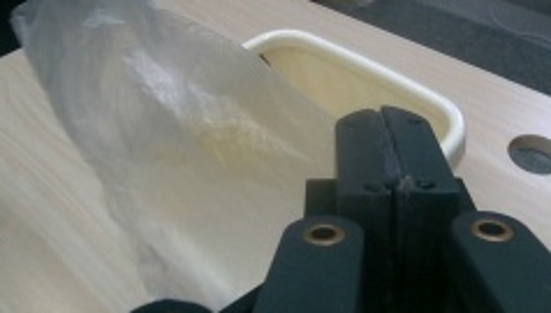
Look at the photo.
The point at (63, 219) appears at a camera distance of 17.4 inches.
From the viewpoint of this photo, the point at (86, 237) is 16.8 inches away.
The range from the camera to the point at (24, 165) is 19.4 inches.
